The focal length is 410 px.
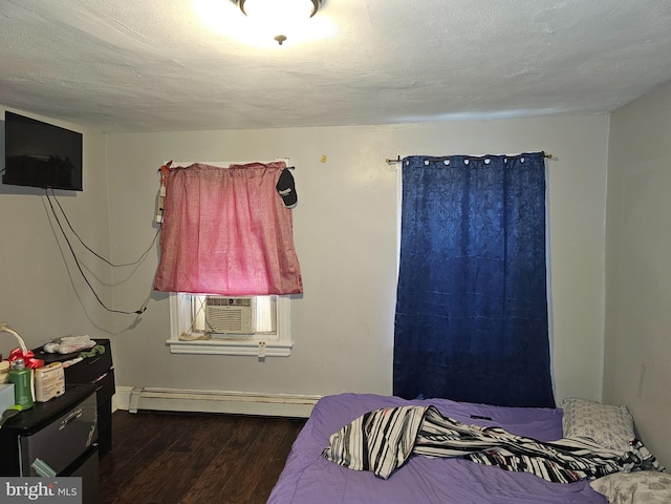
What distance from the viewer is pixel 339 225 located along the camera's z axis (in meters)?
3.23

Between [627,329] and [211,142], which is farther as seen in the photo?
[211,142]

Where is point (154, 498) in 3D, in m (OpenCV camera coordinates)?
(-1.06, 1.45, 2.40)

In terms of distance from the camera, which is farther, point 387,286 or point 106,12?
point 387,286

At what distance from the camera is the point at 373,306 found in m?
3.24

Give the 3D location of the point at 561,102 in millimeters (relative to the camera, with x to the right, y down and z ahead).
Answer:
(1401, -927, 2527)

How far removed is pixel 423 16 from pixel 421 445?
201 centimetres

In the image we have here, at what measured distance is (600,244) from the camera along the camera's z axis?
2.92 metres

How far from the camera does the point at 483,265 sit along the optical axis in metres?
2.96

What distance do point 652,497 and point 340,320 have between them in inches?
82.7

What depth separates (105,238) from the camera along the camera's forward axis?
3.42m

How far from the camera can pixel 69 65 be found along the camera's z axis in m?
1.87

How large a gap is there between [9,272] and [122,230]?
0.98 meters

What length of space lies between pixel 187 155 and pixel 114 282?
4.12 feet

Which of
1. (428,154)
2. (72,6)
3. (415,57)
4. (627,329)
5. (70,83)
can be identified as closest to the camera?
(72,6)

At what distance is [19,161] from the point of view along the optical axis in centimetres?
233

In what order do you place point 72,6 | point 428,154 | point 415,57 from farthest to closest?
point 428,154 > point 415,57 > point 72,6

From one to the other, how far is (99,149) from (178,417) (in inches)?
90.6

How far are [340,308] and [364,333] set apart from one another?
0.28 m

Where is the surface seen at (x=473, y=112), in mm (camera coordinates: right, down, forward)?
(945, -952, 2793)

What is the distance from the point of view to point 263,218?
3.21 metres

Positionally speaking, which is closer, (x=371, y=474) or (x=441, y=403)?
(x=371, y=474)

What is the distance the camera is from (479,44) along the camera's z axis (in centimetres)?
165
